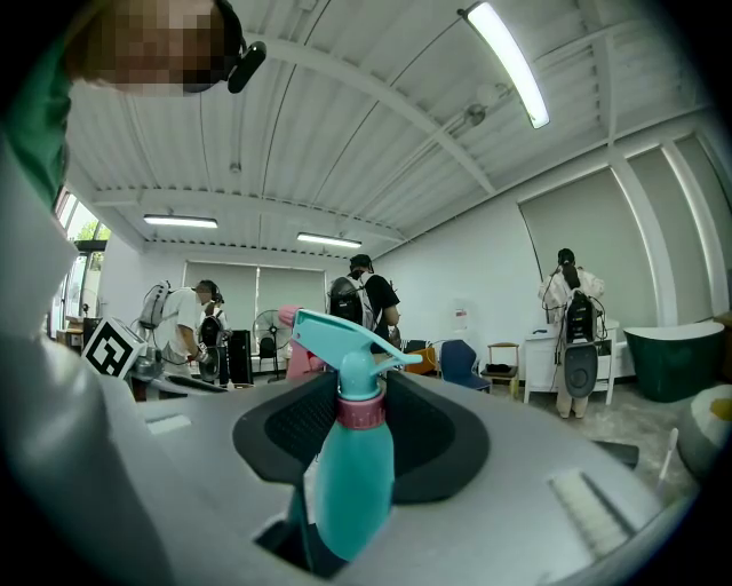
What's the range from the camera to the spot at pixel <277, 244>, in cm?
338.1 centimetres.
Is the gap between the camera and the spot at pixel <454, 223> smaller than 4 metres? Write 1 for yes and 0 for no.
1
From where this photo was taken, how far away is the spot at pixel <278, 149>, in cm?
134.7 centimetres.
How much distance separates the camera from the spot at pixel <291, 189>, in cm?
194.3 centimetres.
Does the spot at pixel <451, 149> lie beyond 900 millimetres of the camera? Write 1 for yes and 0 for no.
1
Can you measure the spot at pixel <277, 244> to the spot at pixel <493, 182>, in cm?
393.6 centimetres.
